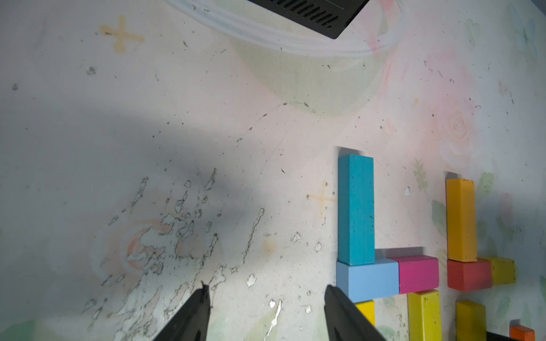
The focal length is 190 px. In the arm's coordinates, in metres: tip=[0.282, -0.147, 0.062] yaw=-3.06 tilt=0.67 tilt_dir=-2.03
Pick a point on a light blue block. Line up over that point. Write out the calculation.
Light blue block: at (367, 279)
Going straight down, the gripper lands at: (242, 257)
Error right in the image ≈ 0.103 m
Error up in the image ≈ -0.024 m
Image right, in the arm's axes = (cos(yaw), sin(yaw)) = (cos(-3.06), sin(-3.06)) = (-0.997, -0.082)
Image up, in the arm's axes = (-sin(yaw), cos(yaw)) = (0.082, -0.997)
Move = error right × image right + error up × image up = 0.103 × (-0.997, -0.082) + (-0.024) × (0.082, -0.997) = (-0.105, 0.015) m
New position = tip + move = (0.282, -0.147) + (-0.105, 0.015) = (0.177, -0.132) m
Distance to move = √((-0.105)² + 0.015²) = 0.106 m
Already lined up (within 0.02 m)? 0.106 ≥ 0.02, so no
